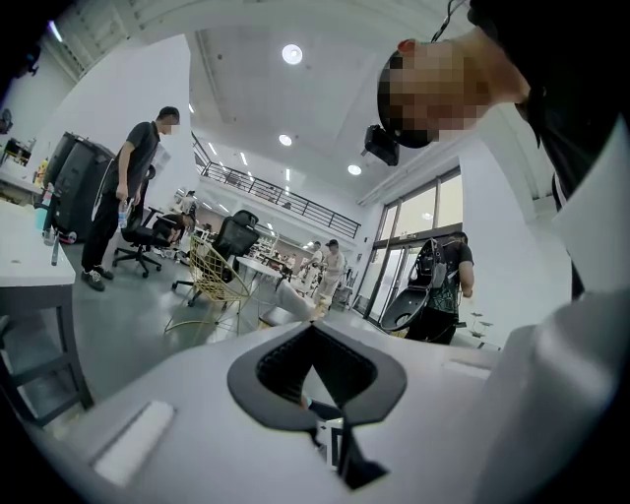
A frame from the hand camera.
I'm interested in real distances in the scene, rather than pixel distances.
Could you work out the distance between the point at (351, 304) and the point at (415, 208)? Tell me briefly.
=> Somewhere around 384 centimetres.
Along the viewing direction, how far away is the point at (351, 304)? Tell me briefly.
=> Its depth is about 500 centimetres.
How far from the camera would you say the point at (281, 152) is? Tell me briefly.
=> I'd say 576 centimetres.
